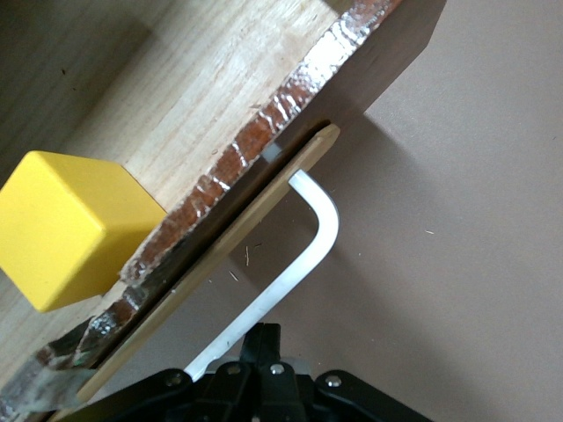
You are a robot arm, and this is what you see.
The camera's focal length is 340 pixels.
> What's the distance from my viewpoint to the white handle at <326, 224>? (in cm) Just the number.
11.8
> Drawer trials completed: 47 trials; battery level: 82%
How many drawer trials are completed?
47 drawer trials are completed.
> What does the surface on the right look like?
It is a plain, greyish-brown surface.
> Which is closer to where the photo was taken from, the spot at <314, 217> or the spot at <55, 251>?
spot at <55, 251>
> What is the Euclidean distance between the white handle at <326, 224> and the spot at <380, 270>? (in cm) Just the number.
17.3
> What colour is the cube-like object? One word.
Yellow
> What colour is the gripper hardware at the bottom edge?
The gripper hardware is black.
